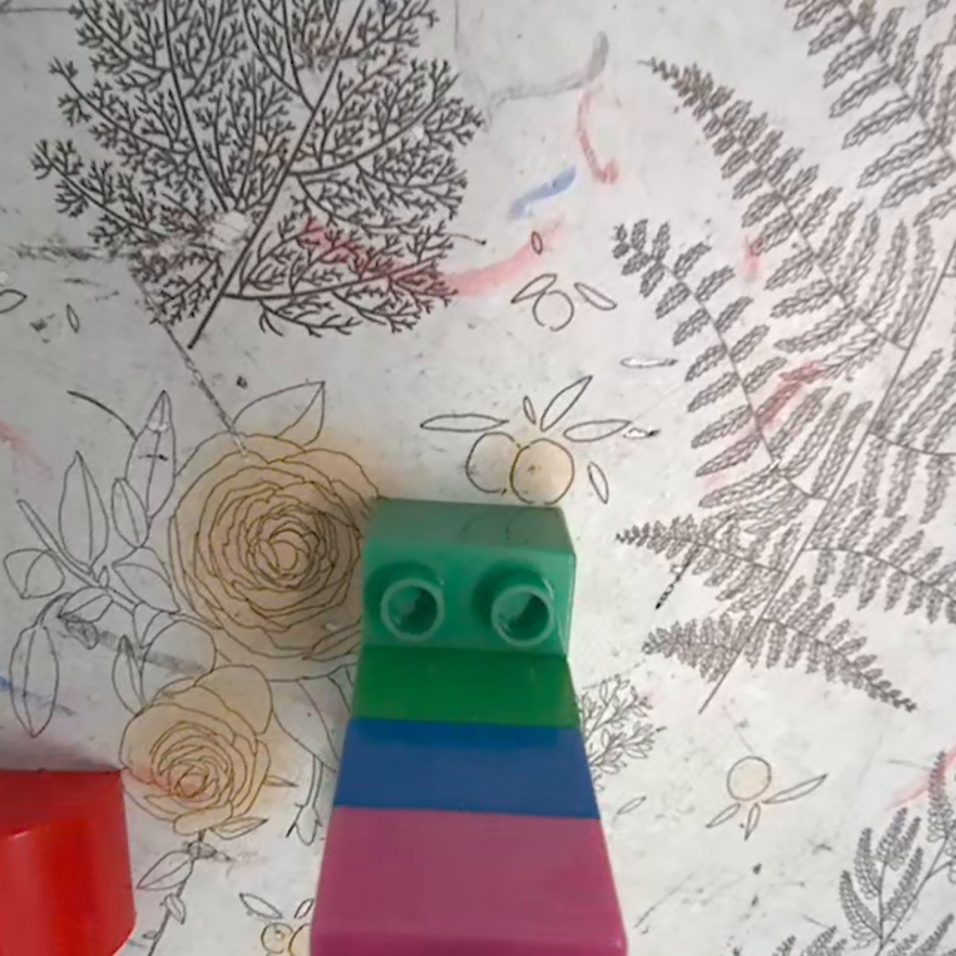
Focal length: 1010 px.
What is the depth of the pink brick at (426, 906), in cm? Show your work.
Real size ≈ 3.1 cm
Edge pixels: (315, 906), (617, 906)
Size in the image = 617 - 315 = 302 px
Distance from the camera = focal length × real size / size in the image = 1010 × 3.1 / 302 = 10.4 cm
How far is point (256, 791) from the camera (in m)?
0.182
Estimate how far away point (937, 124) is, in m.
0.147
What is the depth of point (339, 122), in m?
0.146
